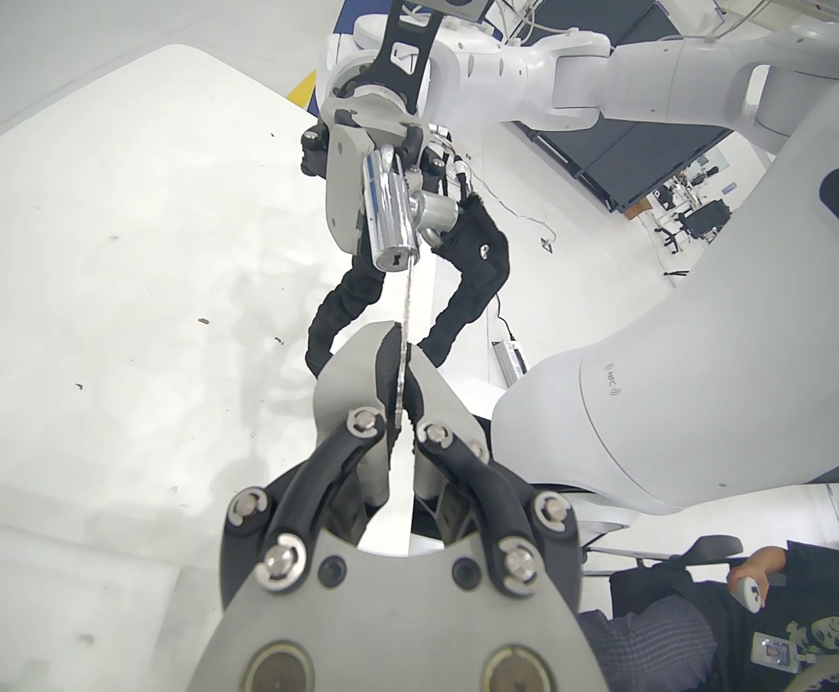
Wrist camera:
How wide is the chrome lock, for grasping purposes?

0.7 inches

Report the longest visible dimension of the chrome lock.

2.0 inches

i need the depth for the keyhole

5.1 inches

